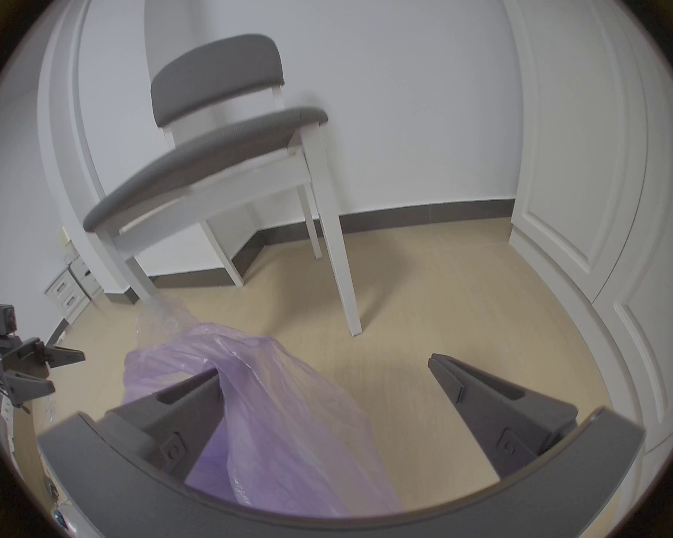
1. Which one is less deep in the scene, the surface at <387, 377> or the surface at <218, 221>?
surface at <387, 377>
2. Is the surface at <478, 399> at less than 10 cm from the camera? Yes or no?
Yes.
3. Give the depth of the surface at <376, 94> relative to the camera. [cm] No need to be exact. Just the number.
49
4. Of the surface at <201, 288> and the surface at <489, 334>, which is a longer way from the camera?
surface at <201, 288>
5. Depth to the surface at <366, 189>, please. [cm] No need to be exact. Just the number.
71
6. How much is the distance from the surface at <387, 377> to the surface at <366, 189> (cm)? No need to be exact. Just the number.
65
